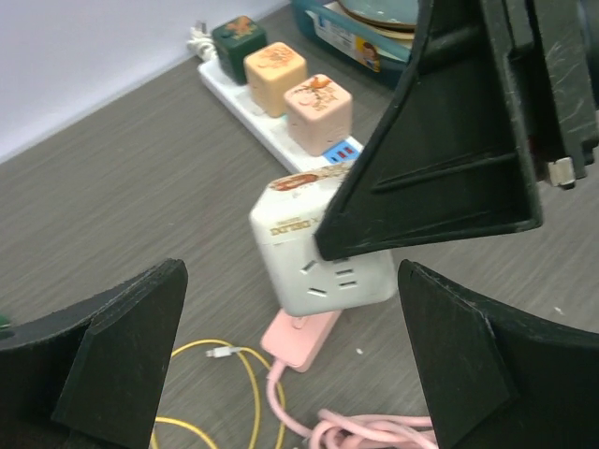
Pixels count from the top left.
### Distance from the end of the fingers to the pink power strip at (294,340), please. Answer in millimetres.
181

